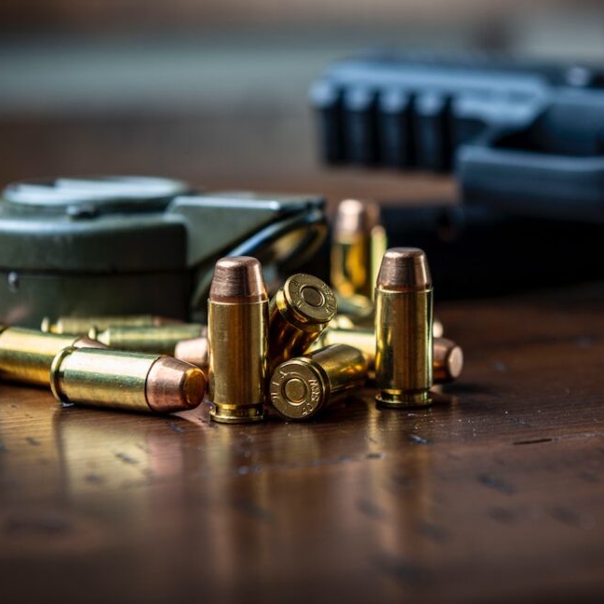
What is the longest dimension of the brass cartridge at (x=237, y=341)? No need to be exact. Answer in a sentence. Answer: It's about 0.03 metres long.
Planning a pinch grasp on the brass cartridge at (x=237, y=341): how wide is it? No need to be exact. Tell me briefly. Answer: Somewhere near 0.01 metres.
